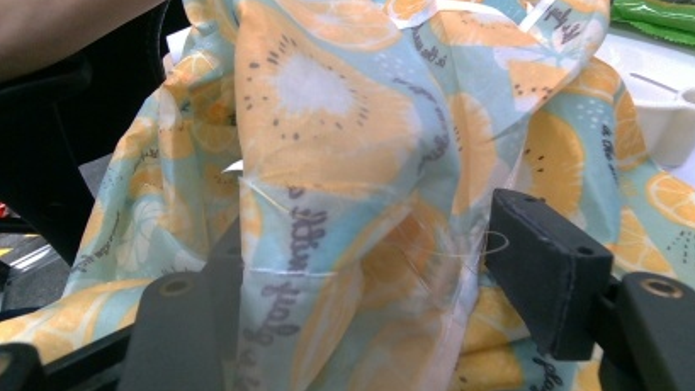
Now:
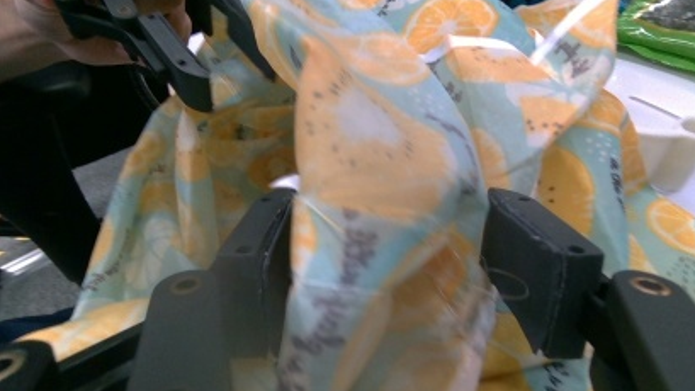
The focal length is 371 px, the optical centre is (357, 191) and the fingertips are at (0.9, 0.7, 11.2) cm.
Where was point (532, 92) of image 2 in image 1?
[521, 56]
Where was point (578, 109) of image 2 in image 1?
[568, 74]
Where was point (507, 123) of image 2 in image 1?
[494, 87]
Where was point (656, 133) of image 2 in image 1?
[656, 105]
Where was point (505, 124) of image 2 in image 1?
[492, 89]
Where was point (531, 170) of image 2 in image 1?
[517, 136]
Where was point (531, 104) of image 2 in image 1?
[519, 68]
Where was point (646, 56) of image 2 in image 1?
[648, 33]
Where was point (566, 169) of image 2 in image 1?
[556, 136]
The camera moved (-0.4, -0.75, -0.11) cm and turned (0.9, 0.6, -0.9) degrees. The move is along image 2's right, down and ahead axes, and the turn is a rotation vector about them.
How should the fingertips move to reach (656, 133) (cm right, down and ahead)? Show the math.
In image 1: (656, 105)
Lens distortion: small
Without the rotation = (656, 105) rotated by (-0.9, -0.6, 0.9) degrees = (650, 116)
Parallax in y = 116 - 133 = -17 px
Pixels from centre = 116 - 191 = -75 px
Depth = (focal length * move down - pixels from centre * move ahead) / parallax = (371 * (-0.75) - (-75) * (-0.11)) / (-17) = (-278.25 - 8.25) / (-17) = -286.5 / (-17) = 16.9 cm
Right of the camera ≈ 13.8 cm
Down from the camera ≈ -2.7 cm
Offset = (right, down, depth) - fingertips = (13.8, -2.7, 16.9) - (0.9, 0.7, 11.2) = (12.9, -3.4, 5.7) cm
Between the fingers? no
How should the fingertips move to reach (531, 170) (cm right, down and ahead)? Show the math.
In image 1: (517, 136)
Lens distortion: small
Without the rotation = (517, 136) rotated by (-0.9, -0.6, 0.9) degrees = (513, 145)
Parallax in y = 145 - 170 = -25 px
Pixels from centre = 145 - 191 = -46 px
Depth = (focal length * move down - pixels from centre * move ahead) / parallax = (371 * (-0.75) - (-46) * (-0.11)) / (-25) = (-278.25 - 5.06) / (-25) = -283.31 / (-25) = 11.3 cm
Right of the camera = (x - centre x) * depth / focal length = (531 - 357) * 11.3 / 371 = 5.3 cm
Down from the camera = (y - centre y) * depth / focal length = (170 - 191) * 11.3 / 371 = -0.6 cm
Offset = (right, down, depth) - fingertips = (5.3, -0.6, 11.3) - (0.9, 0.7, 11.2) = (4.4, -1.3, 0.1) cm
Between the fingers? maybe
